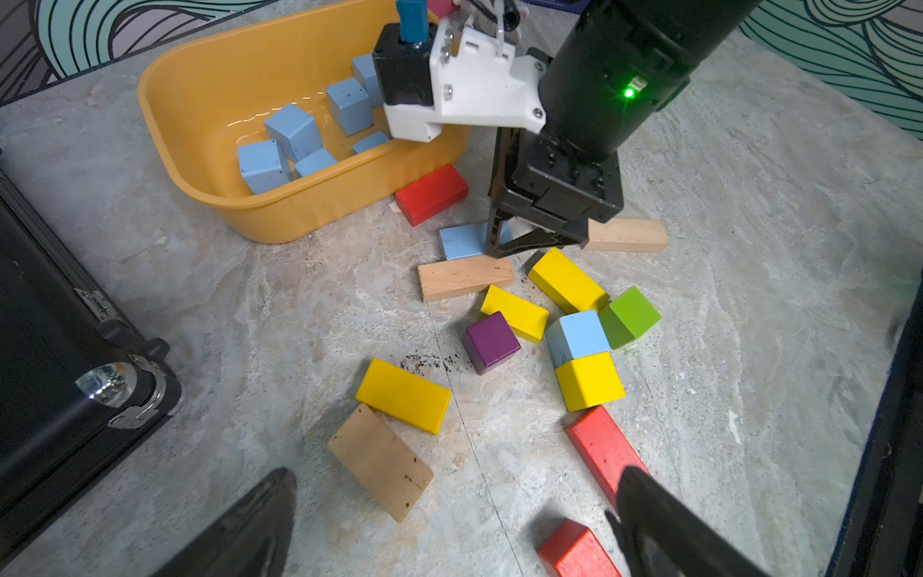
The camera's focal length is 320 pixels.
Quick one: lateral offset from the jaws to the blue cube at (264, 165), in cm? Left: 15.1 centimeters.
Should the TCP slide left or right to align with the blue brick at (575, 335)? Right.
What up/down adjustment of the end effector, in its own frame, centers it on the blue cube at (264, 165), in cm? Up: 5.8 centimeters.
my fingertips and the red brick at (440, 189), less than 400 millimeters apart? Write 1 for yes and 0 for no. 1
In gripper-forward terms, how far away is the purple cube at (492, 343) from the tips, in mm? 122 millimeters.
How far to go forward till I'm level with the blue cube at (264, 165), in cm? 21.0 centimeters.
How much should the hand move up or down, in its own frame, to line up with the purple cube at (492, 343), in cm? Down: 4.1 centimeters.
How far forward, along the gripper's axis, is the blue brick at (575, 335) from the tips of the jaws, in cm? 13.0 centimeters.
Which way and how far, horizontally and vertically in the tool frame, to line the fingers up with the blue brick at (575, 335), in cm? Right: 8.5 centimeters, down: 4.0 centimeters.
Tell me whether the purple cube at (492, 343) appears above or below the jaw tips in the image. Above.
